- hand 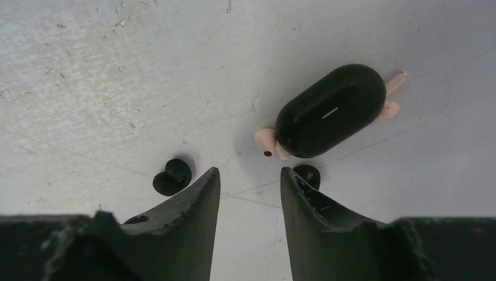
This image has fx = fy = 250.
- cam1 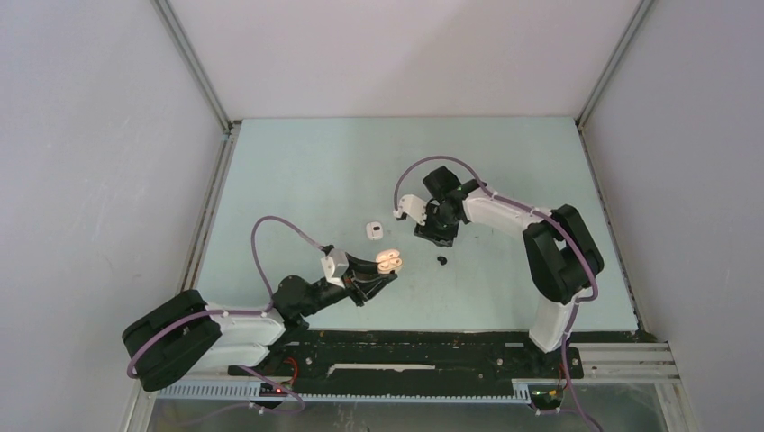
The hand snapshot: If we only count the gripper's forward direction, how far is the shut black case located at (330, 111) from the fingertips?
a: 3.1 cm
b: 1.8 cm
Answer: b: 1.8 cm
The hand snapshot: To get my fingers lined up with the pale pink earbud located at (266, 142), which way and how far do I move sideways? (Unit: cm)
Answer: Right by 1.1 cm.
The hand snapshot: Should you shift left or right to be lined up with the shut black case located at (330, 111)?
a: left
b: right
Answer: b: right
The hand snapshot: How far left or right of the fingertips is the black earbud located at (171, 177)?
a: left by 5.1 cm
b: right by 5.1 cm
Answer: a: left by 5.1 cm
